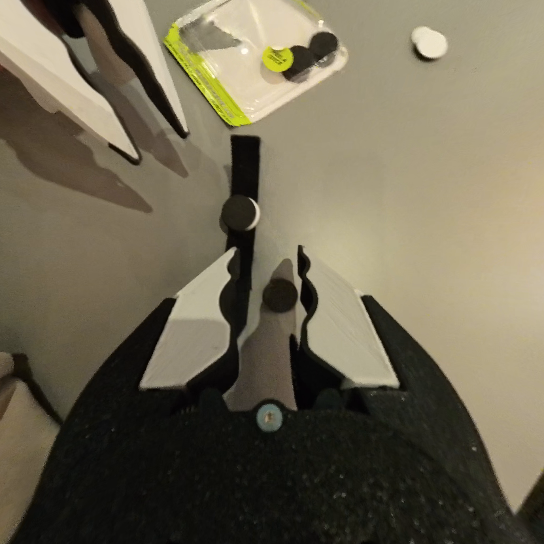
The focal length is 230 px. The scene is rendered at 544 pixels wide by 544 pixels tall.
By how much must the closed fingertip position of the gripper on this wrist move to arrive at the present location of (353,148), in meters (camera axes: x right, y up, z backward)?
(0.069, 0.088, -0.038)

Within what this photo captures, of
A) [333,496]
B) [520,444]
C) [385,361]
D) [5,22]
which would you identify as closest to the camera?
[333,496]

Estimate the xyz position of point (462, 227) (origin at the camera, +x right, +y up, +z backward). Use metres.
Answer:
(0.151, 0.035, -0.181)

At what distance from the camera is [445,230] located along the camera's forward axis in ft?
0.593

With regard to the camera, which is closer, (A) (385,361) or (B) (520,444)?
(A) (385,361)

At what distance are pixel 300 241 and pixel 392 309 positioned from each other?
3.38 inches

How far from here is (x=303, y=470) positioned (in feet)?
0.143

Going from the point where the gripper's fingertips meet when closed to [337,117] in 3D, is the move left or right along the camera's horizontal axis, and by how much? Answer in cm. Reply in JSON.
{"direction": "right", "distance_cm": 5.7}

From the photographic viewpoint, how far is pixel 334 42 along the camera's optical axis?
0.193m

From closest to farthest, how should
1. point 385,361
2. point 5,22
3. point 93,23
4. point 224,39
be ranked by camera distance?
point 385,361 → point 5,22 → point 93,23 → point 224,39

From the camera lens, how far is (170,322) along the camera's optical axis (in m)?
0.081

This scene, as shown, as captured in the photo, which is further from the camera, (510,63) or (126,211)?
(510,63)

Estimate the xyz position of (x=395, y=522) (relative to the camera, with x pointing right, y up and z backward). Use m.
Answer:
(0.021, -0.042, -0.038)

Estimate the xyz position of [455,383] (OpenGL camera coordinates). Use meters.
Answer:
(0.131, -0.080, -0.163)

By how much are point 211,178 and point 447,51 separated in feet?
0.795

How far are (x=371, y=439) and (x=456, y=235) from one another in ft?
0.632

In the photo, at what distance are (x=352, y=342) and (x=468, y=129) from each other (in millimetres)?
235

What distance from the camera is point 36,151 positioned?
7.28 inches

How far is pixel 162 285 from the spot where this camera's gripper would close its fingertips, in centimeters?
8.7

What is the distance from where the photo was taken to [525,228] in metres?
0.181

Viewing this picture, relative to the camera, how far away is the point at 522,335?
0.553 ft

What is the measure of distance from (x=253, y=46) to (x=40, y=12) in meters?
0.145

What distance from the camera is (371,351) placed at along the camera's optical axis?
0.232ft

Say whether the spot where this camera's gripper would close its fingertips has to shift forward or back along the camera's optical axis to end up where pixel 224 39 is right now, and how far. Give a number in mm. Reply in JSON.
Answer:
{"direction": "forward", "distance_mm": 48}

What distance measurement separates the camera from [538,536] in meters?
0.147

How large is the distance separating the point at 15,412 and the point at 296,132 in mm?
272
